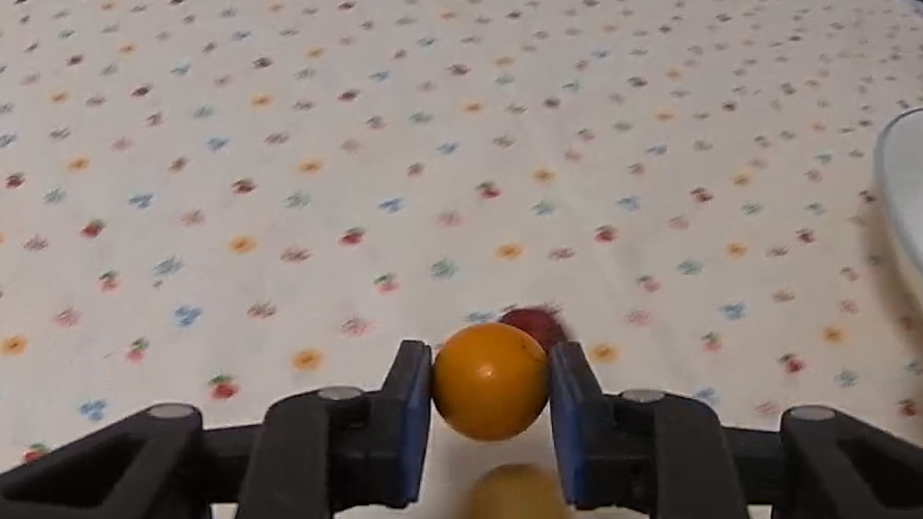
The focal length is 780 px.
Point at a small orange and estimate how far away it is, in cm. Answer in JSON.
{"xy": [490, 396], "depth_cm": 13.9}
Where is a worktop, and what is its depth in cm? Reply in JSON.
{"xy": [295, 149], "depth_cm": 28.3}
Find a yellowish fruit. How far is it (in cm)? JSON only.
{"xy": [516, 516], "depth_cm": 16.8}
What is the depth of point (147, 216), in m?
0.242
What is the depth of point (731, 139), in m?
0.340
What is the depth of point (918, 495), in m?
0.076
